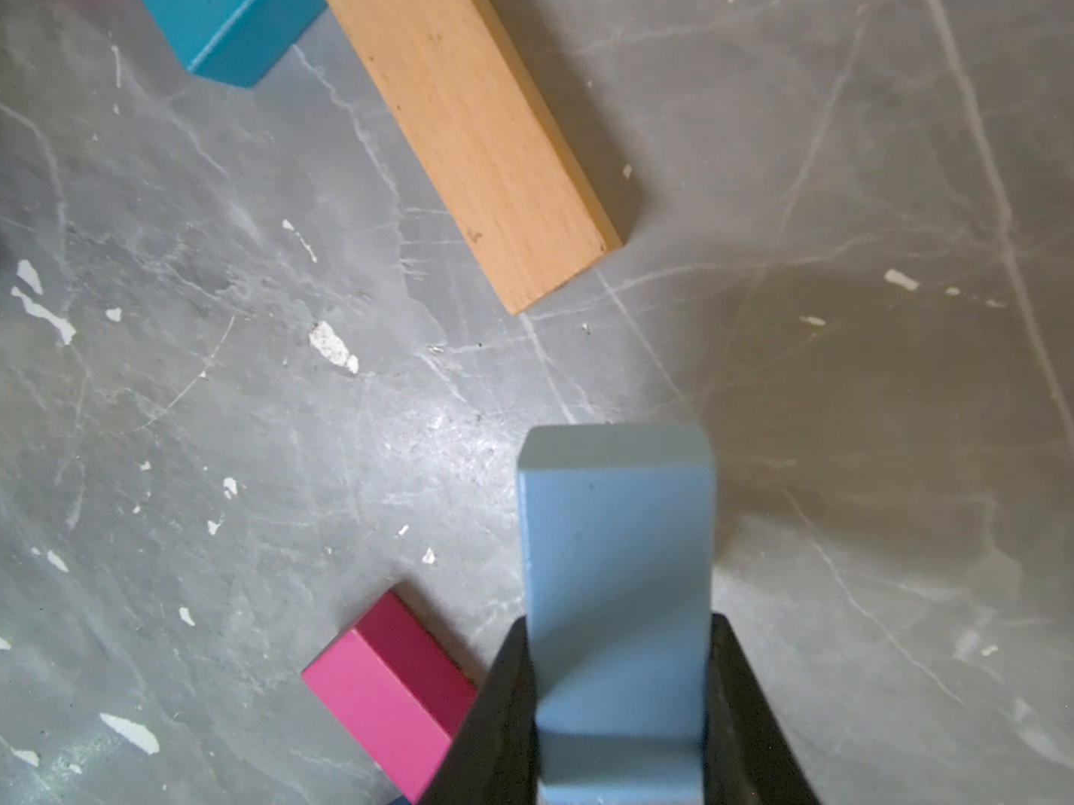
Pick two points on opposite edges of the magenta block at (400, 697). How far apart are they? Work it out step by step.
True size ≈ 3.3 cm
Edges: (355, 738), (446, 656)
Apparent size = √((446 − 355)² + (738 − 656)²) = 122 px
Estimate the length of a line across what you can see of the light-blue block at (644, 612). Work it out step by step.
True size ≈ 2.8 cm
Edges: (527, 614), (710, 612)
Apparent size = √((710 − 527)² + (614 − 612)²) = 183 px
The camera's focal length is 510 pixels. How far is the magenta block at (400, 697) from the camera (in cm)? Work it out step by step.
Depth = focal length × true size ÷ apparent size = 510 × 3.3 ÷ 122 = 13.8 cm
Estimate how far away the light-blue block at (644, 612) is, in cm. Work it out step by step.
Depth = focal length × true size ÷ apparent size = 510 × 2.8 ÷ 183 = 7.8 cm
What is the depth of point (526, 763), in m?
0.079
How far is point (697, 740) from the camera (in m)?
0.083
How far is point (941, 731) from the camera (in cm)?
11.9
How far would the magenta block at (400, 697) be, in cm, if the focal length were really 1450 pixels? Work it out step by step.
Depth = focal length × true size ÷ apparent size = 1450 × 3.3 ÷ 122 = 39.2 cm
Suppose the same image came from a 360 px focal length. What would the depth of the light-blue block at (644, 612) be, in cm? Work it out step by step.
Depth = focal length × true size ÷ apparent size = 360 × 2.8 ÷ 183 = 5.5 cm
